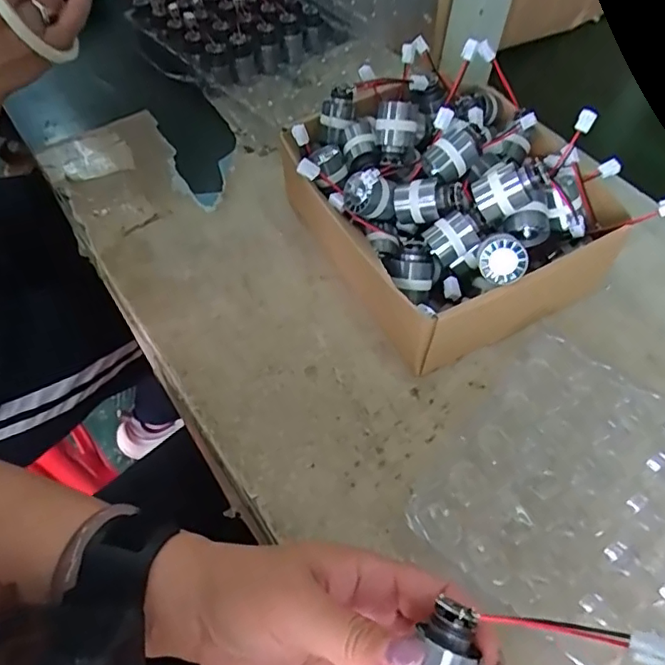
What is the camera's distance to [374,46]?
59.1cm

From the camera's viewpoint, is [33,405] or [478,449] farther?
[33,405]

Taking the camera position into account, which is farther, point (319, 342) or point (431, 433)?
point (319, 342)

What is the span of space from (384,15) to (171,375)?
1.538ft

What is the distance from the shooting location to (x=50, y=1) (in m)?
0.360

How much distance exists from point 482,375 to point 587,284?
0.106 m

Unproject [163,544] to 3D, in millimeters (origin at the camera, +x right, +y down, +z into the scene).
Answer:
(-82, 102, 270)

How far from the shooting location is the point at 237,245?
1.521ft

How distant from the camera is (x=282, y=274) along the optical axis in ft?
1.450

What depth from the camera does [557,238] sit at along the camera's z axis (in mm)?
408

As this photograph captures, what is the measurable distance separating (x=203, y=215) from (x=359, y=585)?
33.8 cm

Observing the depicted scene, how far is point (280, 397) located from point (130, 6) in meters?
0.493

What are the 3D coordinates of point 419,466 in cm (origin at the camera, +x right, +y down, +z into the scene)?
(5.6, 8.6, 35.6)

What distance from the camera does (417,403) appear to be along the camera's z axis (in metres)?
0.381

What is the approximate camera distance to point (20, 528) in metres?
0.286

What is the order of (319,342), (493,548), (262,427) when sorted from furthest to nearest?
(319,342)
(262,427)
(493,548)

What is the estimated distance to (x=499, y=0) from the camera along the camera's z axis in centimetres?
52.5

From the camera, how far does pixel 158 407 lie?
104.8 centimetres

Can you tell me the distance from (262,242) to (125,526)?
25.6 cm

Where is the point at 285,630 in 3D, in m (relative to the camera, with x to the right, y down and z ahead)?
(-0.019, 0.121, 0.226)

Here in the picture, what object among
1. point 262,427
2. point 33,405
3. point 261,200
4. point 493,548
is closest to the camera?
point 493,548

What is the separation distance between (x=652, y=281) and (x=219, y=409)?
0.354 m
